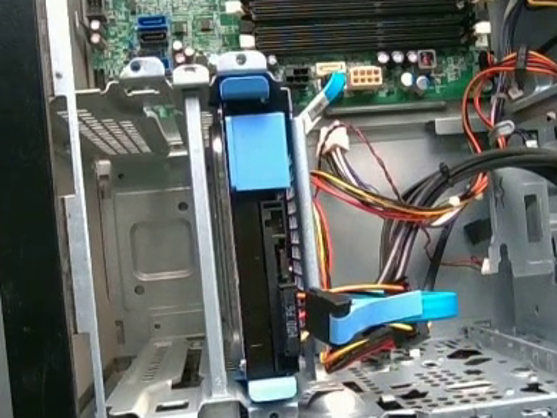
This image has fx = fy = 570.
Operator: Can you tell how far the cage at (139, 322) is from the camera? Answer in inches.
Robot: 13.7 inches.
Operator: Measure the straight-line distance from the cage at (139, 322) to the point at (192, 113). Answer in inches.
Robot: 7.3 inches.
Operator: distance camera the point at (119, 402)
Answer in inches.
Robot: 8.2 inches.
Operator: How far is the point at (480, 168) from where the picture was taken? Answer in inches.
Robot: 12.1 inches.
